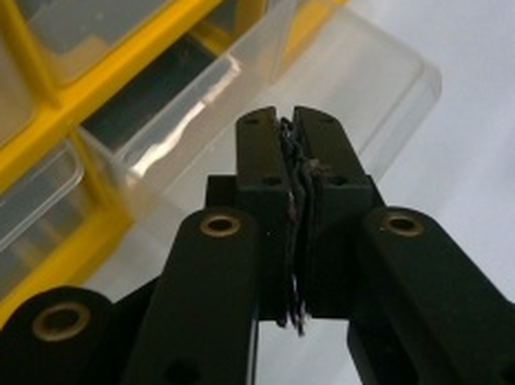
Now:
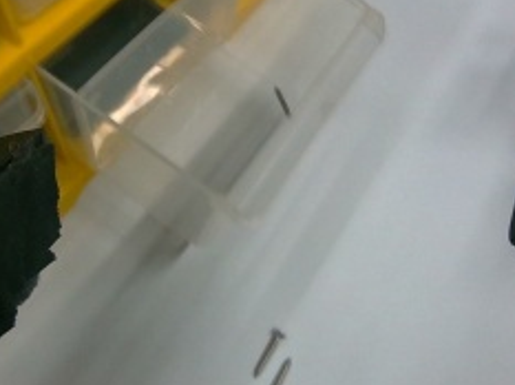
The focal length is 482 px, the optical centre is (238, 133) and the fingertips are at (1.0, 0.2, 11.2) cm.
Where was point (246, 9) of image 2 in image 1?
[294, 53]
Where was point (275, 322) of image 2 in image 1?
out of view
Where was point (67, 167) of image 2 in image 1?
[107, 214]
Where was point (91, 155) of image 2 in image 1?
[130, 207]
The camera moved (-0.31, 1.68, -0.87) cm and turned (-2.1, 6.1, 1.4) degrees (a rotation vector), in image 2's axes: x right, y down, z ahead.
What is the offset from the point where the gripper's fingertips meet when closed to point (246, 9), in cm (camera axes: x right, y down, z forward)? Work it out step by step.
In image 1: (294, 53)
Lens distortion: small
Without the rotation = (294, 53) rotated by (2.1, -6.1, -1.4) degrees = (240, 35)
Parallax in y = 35 - 9 = 26 px
Pixels from centre = 35 - 133 = -98 px
Depth = (focal length · move down - pixels from centre · move ahead) / parallax = (482 · 1.68 - (-98) · (-0.87)) / 26 = (809.76 - 85.26) / 26 = 724.5 / 26 = 27.9 cm
Right of the camera = (x - centre x) · depth / focal length = (246 - 238) · 27.9 / 482 = 0.5 cm
Down from the camera = (y - centre y) · depth / focal length = (9 - 133) · 27.9 / 482 = -7.2 cm
From the fingertips = (right, down, depth) - fingertips = (0.5, -7.2, 27.9) - (1.0, 0.2, 11.2) = (-0.5, -7.4, 16.7) cm
If I closed now, would that point be between the fingertips? no
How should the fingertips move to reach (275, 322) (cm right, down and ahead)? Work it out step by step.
In image 1: out of view, so can't triangulate
Estimated depth ≈ 24.9 cm
Right of the camera = (x - centre x) · depth / focal length = (275 - 238) · 24.9 / 482 = 1.9 cm
Down from the camera = (y - centre y) · depth / focal length = (322 - 133) · 24.9 / 482 = 9.8 cm
From the fingertips = (right, down, depth) - fingertips = (1.9, 9.8, 24.9) - (1.0, 0.2, 11.2) = (0.9, 9.6, 13.7) cm
If I closed now, would that point be between the fingertips? no
